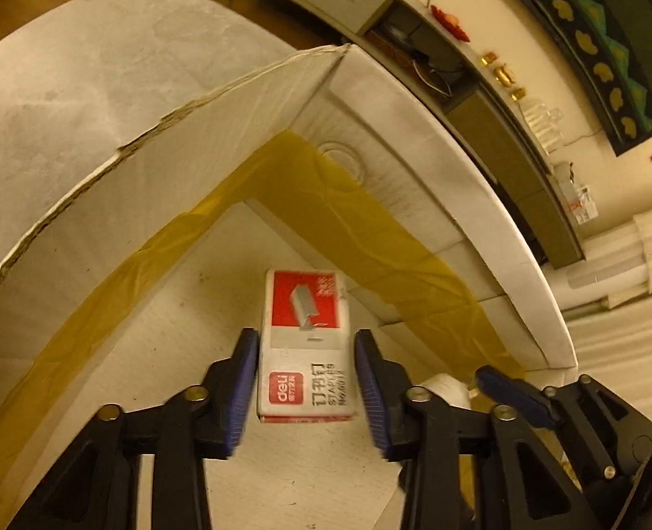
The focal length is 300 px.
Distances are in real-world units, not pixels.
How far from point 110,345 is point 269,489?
106mm

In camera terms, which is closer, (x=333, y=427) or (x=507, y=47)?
(x=333, y=427)

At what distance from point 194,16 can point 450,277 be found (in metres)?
0.304

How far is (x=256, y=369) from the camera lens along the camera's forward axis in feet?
0.347

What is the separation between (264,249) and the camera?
159 millimetres

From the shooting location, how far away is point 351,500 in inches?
5.54

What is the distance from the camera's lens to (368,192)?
0.402ft

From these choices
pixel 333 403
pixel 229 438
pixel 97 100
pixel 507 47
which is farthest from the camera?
pixel 507 47

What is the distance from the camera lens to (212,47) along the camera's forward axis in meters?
0.186

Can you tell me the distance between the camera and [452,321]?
0.155m

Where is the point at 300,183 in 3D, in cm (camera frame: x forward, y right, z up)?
(13.7, -1.2, 3.8)

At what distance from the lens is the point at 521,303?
118 mm

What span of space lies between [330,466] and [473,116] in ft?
4.181

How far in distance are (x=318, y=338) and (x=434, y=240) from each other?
0.209 feet

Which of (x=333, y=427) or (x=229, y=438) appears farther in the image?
(x=333, y=427)

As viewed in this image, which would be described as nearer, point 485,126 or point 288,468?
point 288,468

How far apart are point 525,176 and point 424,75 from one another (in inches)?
24.59

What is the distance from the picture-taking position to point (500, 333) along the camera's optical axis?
14.2 centimetres

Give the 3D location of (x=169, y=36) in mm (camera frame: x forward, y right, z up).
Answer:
(167, -125, 189)

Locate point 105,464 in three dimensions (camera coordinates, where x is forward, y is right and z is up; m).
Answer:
(0.043, -0.050, -0.047)

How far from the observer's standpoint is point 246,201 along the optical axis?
0.158 m

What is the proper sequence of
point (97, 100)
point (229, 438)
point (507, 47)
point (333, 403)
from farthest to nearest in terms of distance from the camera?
point (507, 47), point (97, 100), point (333, 403), point (229, 438)

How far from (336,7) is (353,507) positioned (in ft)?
4.442
